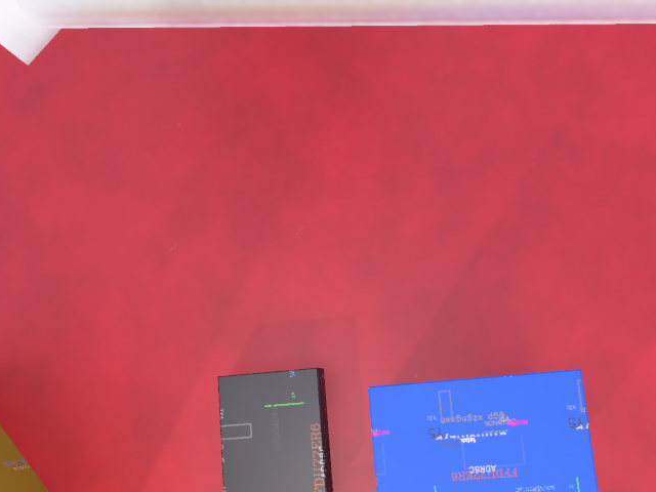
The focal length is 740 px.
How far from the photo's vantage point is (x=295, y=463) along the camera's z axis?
0.497m

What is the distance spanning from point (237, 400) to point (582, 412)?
245mm

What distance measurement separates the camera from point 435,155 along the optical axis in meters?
0.553

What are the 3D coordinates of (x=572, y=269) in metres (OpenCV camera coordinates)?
(0.173, 0.016, 0.523)

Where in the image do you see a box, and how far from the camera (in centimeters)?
(484,435), 35.5 centimeters

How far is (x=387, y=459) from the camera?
1.178 ft

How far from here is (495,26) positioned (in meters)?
0.565

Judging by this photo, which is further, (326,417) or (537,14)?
(326,417)

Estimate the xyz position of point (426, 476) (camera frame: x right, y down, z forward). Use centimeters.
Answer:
(4.7, 11.0, 35.5)

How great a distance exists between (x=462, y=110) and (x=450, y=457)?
289 mm

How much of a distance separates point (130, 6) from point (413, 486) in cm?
25.1

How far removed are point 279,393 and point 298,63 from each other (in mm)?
255

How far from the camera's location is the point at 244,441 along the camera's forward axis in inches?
19.89

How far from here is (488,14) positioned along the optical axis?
0.239 metres

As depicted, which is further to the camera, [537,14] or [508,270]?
[508,270]

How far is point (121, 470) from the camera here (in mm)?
544

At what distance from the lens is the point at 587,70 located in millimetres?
548

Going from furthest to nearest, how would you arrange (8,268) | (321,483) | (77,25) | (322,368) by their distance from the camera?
(8,268) → (322,368) → (321,483) → (77,25)
